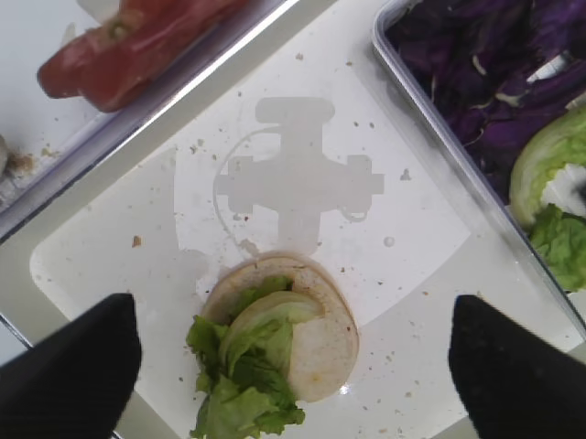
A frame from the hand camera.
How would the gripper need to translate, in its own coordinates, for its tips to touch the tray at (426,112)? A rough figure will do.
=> 56 millimetres to the right, then 41 millimetres up, then 92 millimetres forward
